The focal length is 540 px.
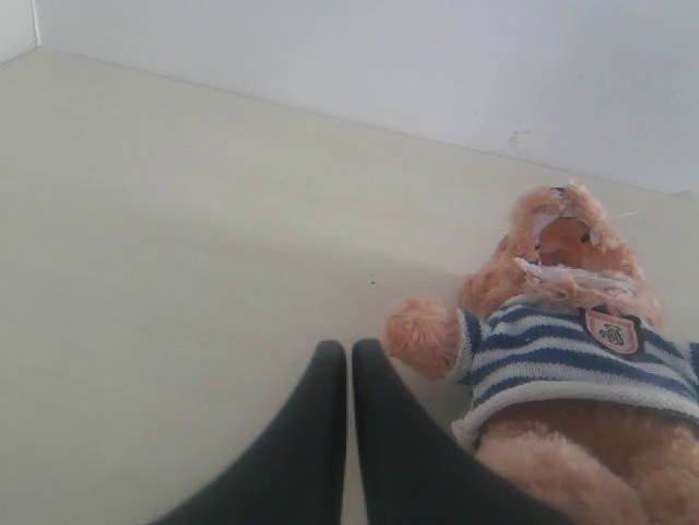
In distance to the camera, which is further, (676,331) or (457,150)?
(457,150)

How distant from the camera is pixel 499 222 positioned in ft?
1.787

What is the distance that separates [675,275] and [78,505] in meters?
0.515

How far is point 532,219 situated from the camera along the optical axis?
0.356m

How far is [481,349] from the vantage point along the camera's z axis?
30.6 centimetres

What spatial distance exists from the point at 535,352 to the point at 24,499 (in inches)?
10.06

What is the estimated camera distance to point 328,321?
1.256 ft

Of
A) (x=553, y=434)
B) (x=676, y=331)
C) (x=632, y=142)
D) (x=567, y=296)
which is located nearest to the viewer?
(x=553, y=434)

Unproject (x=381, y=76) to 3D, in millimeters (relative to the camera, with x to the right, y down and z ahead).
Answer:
(40, -189, 628)

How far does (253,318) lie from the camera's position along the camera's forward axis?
36.9 centimetres

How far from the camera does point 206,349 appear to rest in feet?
1.113

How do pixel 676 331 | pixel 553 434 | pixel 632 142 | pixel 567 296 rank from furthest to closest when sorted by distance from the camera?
1. pixel 632 142
2. pixel 676 331
3. pixel 567 296
4. pixel 553 434

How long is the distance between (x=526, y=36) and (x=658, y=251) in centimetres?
25.7

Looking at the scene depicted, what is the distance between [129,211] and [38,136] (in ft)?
0.485

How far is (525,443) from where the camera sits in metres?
0.243

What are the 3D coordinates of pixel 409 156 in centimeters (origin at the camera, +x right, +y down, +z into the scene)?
(7.2, -9.5, 62.9)

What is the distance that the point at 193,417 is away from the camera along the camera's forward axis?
29.9cm

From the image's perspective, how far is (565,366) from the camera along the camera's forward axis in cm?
27.1

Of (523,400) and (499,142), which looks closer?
(523,400)

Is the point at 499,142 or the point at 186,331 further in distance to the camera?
the point at 499,142

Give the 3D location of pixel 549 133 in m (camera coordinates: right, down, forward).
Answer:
(0.238, -0.122, 0.635)

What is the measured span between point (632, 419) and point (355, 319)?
0.190 metres

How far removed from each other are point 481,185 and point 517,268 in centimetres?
27.7
